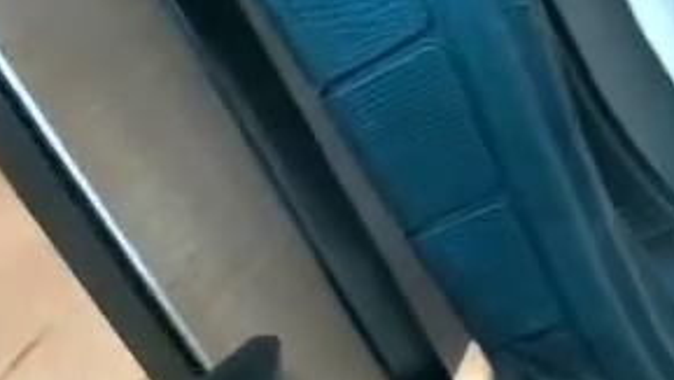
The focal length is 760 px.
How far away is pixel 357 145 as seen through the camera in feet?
0.345

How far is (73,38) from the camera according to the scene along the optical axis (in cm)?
9.3

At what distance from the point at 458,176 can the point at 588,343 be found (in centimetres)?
3.7

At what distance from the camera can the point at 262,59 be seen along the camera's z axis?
10.1 centimetres

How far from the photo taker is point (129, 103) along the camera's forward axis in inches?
3.83

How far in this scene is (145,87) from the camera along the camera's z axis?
0.100 m

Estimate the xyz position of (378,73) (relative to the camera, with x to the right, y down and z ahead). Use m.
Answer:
(0.006, -0.015, 0.102)

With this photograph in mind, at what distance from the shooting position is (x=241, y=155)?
10.9 centimetres

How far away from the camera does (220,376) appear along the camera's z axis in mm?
89

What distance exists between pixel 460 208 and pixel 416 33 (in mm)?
26

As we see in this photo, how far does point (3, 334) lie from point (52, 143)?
0.548ft

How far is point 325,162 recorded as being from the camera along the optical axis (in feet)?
0.345

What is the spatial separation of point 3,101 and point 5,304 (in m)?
0.169

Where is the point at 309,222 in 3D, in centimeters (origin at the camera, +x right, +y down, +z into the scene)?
(-0.4, 0.5, 10.9)

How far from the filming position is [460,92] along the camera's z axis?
102mm

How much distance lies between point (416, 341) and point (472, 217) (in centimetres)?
2.0

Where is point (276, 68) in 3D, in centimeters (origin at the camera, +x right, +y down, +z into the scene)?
(-0.8, -1.6, 10.1)
